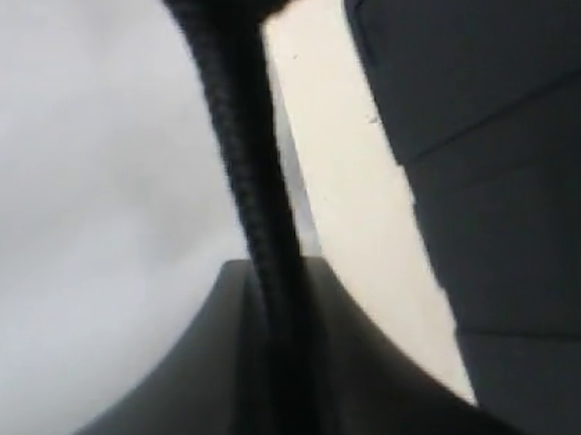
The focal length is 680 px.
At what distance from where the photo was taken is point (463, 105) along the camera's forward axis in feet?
0.518

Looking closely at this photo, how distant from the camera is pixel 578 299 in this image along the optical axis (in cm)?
14.0

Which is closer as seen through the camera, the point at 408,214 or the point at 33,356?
the point at 408,214

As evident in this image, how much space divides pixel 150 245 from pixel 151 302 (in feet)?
0.121

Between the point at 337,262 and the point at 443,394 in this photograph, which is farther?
the point at 337,262

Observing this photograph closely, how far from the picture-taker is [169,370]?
8.1cm

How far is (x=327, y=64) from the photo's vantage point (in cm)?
37.5

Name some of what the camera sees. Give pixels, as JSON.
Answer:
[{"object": "black cord", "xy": [243, 135]}, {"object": "case", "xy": [555, 135]}]

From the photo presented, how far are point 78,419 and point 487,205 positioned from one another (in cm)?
35.3

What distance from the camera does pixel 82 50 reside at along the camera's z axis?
43.3 centimetres

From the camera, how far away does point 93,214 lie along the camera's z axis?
17.28 inches

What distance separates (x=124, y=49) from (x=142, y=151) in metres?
0.069

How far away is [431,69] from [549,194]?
0.151ft

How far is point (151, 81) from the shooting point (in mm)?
447

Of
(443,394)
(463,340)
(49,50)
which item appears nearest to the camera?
(443,394)

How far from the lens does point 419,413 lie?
0.228ft

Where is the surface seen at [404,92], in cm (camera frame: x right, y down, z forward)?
(3.1, -3.4, 18.4)

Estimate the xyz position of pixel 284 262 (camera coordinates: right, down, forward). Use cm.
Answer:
(-0.1, 0.6, 9.4)
